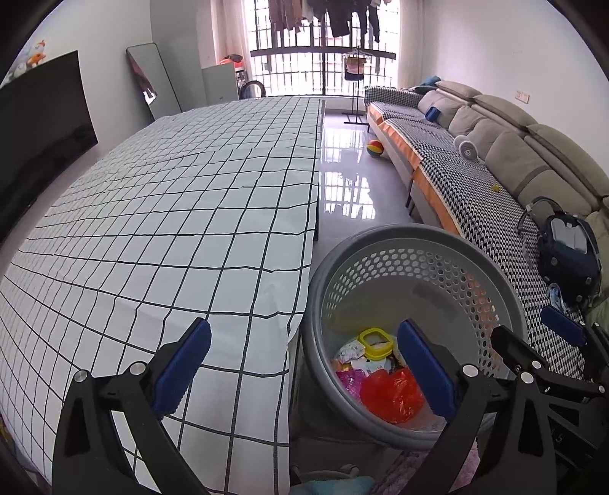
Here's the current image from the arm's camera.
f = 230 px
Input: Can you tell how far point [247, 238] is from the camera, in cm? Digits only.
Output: 23.6
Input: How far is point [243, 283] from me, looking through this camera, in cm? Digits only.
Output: 19.9
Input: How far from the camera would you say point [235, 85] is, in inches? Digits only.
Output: 68.5
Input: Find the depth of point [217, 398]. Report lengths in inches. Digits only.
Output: 5.2
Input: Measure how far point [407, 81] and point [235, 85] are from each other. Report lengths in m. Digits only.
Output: 2.589
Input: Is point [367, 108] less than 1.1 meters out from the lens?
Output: No.
